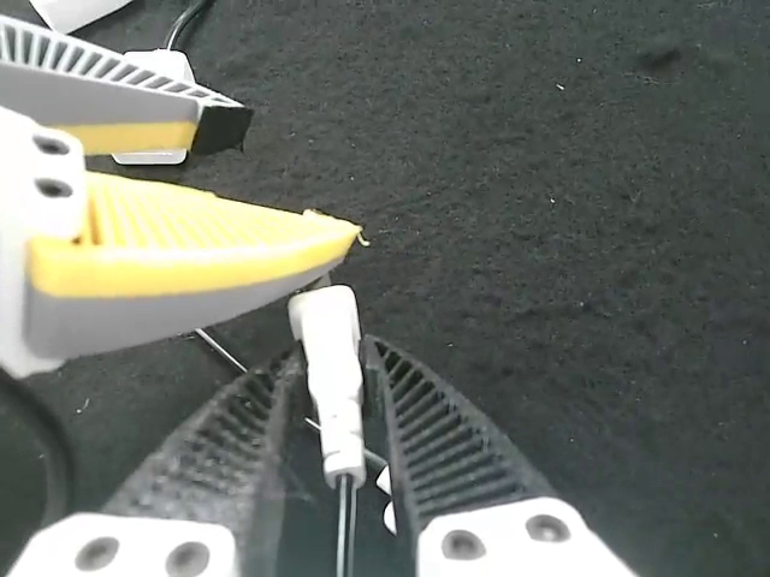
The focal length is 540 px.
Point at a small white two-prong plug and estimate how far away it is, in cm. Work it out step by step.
Position in the image: (331, 362)
Edges: (319, 289), (350, 475)
Size in the image = √((350 − 319)² + (475 − 289)²) = 189 px
Real size ≈ 4.0 cm
Depth = focal length × real size ÷ size in the image = 540 × 4.0 ÷ 189 = 11.4 cm
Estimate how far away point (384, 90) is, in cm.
25.4
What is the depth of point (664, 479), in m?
0.17
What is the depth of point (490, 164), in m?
0.23
